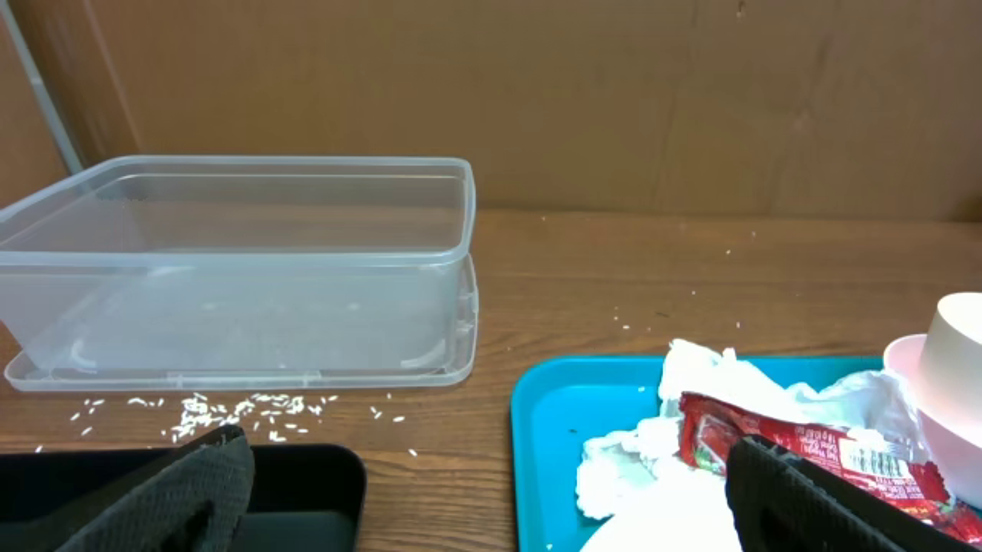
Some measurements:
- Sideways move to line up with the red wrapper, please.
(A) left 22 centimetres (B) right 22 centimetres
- B
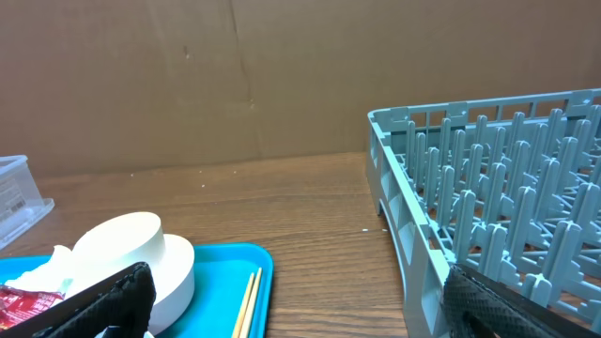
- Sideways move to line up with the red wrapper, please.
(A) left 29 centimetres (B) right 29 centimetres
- A
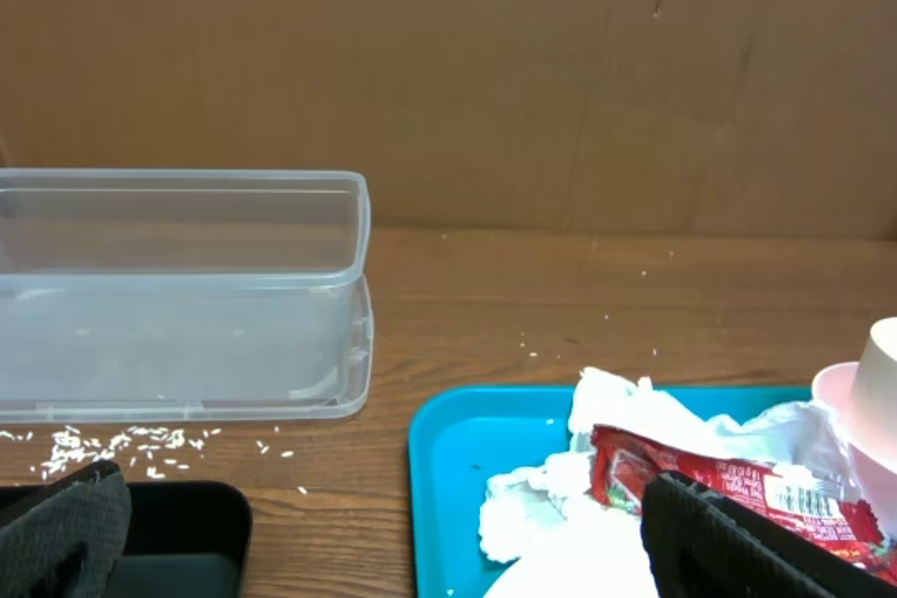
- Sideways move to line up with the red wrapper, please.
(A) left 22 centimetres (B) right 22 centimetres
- B
